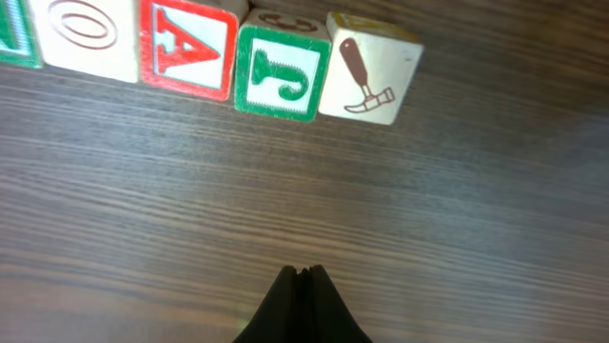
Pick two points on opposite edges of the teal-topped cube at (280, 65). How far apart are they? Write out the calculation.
True size ≈ 2.9 cm
Endpoints: (237, 57), (325, 74)
Size in the image = √((325 − 237)² + (74 − 57)²) = 90 px
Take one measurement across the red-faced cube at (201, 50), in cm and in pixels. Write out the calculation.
True size ≈ 3.0 cm
Endpoints: (141, 50), (235, 50)
Size in the image = 235 − 141 = 94 px
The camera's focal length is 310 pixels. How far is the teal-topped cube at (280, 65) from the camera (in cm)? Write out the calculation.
Distance = focal length × true size ÷ size in the image = 310 × 2.9 ÷ 90 = 10.0 cm
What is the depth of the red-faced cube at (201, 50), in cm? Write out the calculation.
Distance = focal length × true size ÷ size in the image = 310 × 3.0 ÷ 94 = 9.9 cm
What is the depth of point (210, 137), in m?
0.153
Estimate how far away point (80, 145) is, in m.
0.154
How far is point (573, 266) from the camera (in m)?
0.225
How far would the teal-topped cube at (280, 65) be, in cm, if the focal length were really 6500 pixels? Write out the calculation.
Distance = focal length × true size ÷ size in the image = 6500 × 2.9 ÷ 90 = 209.4 cm
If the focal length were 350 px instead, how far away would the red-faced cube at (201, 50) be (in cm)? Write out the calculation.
Distance = focal length × true size ÷ size in the image = 350 × 3.0 ÷ 94 = 11.2 cm
